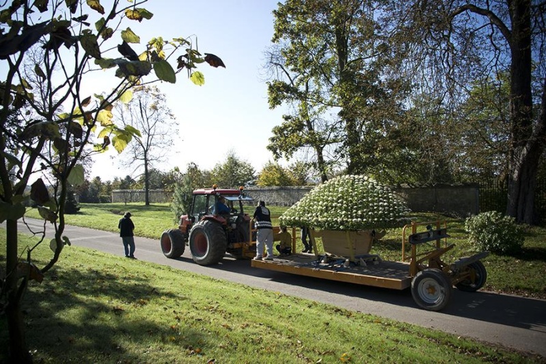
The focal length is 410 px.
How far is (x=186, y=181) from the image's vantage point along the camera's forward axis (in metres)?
23.2

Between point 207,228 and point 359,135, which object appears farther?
point 359,135

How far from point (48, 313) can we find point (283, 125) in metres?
17.8

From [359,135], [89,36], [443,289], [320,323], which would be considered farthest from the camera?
[359,135]

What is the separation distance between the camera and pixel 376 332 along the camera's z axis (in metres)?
6.15

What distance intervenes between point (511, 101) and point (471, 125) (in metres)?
1.69

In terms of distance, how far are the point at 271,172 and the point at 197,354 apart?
1538 inches

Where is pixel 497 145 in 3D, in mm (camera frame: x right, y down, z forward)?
(8120, -1320, 14922)

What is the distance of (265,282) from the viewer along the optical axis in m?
10.2

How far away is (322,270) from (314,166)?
12318 mm

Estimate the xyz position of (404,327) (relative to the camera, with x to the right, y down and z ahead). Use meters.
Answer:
(2.10, 2.32, 6.61)

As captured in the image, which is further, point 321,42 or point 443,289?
point 321,42

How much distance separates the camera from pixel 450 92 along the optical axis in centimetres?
1066

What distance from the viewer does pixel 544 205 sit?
1639 centimetres

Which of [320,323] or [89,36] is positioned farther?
[320,323]

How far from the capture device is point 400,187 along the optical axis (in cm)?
2197

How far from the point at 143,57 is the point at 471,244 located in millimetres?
11678

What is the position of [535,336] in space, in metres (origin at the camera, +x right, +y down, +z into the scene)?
(4.13, 2.44, 6.51)

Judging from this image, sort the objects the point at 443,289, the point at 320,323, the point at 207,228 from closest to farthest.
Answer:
the point at 320,323
the point at 443,289
the point at 207,228

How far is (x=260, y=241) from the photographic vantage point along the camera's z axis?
36.2ft

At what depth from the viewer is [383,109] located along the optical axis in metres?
16.1

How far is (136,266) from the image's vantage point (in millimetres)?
10078

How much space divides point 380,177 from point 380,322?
15.8 meters
